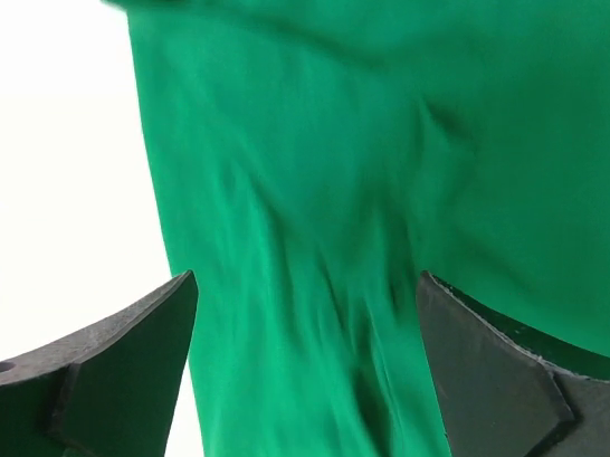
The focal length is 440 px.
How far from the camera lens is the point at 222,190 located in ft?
0.659

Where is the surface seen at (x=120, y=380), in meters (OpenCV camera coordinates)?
(-0.038, 0.032, 0.091)

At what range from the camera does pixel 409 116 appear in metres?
0.157

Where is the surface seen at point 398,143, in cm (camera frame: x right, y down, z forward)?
(3.5, -3.1, 16.1)

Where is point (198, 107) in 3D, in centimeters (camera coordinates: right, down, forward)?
(-4.8, -5.5, 19.7)

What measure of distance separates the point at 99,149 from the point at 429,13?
0.181m

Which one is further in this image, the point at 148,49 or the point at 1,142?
the point at 1,142

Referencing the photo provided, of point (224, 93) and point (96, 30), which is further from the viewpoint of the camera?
point (96, 30)

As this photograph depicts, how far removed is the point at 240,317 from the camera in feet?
0.691

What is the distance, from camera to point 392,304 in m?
0.173

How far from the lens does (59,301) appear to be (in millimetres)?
280

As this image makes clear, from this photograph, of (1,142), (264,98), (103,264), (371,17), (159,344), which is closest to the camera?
(159,344)

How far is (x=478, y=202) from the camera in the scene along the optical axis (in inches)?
6.02

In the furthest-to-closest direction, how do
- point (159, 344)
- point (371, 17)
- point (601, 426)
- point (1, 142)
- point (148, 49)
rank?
point (1, 142) > point (148, 49) > point (371, 17) > point (159, 344) > point (601, 426)

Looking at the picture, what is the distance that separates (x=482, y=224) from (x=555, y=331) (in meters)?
0.044

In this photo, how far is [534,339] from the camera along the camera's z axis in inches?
3.49

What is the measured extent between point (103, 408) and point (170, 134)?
151mm

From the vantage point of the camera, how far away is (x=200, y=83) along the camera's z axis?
194mm

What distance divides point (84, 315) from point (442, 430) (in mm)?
217

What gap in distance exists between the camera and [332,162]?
174 millimetres

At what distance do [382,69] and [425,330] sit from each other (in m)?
0.092

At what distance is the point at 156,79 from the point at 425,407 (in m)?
0.187

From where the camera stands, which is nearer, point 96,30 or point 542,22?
point 542,22
